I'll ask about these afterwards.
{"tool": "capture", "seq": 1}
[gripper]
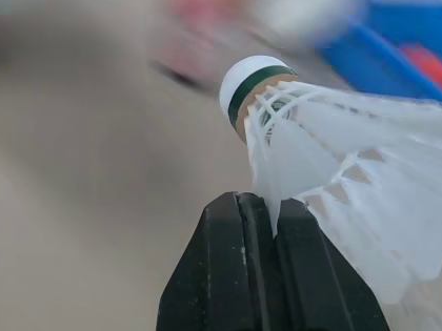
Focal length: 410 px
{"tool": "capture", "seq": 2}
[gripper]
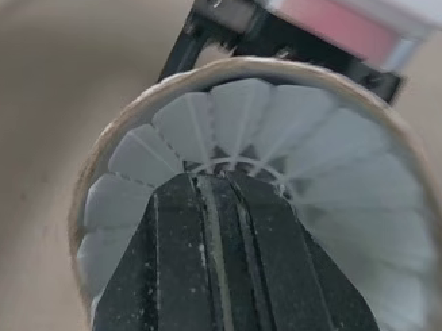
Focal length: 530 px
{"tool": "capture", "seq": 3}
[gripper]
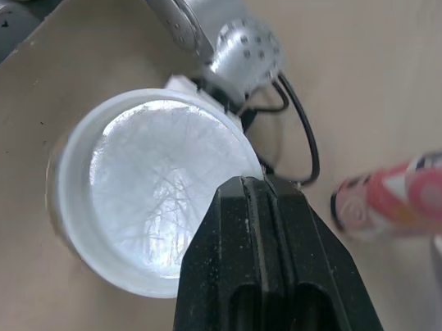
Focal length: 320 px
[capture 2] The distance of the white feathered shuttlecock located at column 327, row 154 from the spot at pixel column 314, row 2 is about 3.3 cm.
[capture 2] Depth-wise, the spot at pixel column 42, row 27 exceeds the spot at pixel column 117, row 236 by 16.6 cm.
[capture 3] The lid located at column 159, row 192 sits 11.2 cm from the camera.
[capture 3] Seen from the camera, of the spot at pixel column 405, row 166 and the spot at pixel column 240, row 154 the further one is the spot at pixel column 405, row 166.
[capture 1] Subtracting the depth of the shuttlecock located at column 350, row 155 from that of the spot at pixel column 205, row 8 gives 17.7 cm.
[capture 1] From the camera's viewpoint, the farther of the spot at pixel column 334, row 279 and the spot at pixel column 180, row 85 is the spot at pixel column 180, row 85.
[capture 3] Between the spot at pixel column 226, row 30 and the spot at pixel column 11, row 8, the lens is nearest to the spot at pixel column 226, row 30.
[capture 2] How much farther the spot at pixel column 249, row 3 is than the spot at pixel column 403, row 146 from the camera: 6.4 cm.
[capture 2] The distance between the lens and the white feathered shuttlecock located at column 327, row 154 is 10.7 cm.
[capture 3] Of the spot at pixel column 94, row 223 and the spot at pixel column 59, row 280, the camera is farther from the spot at pixel column 59, row 280.
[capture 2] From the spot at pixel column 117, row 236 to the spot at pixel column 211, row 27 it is 9.0 cm.
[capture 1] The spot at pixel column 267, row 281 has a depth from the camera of 6.5 cm.
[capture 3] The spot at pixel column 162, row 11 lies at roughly 24.6 cm from the camera.
